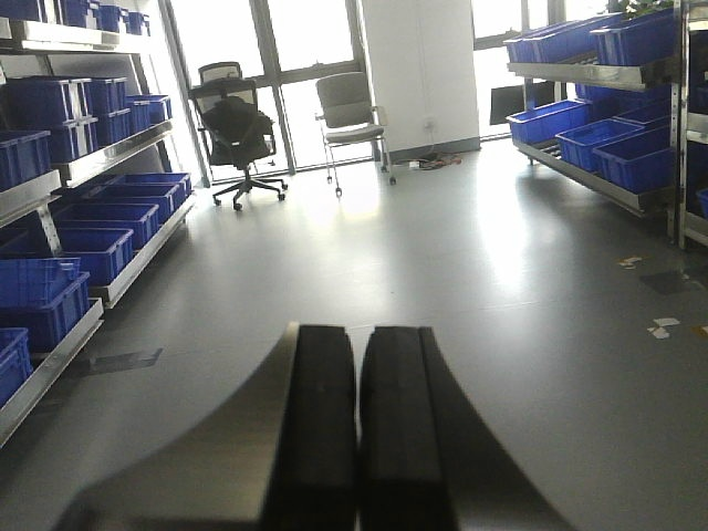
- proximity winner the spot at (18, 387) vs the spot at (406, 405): The spot at (406, 405).
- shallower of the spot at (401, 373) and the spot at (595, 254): The spot at (401, 373).
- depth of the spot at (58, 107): 2.19 meters.
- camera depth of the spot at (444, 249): 2.80 meters.
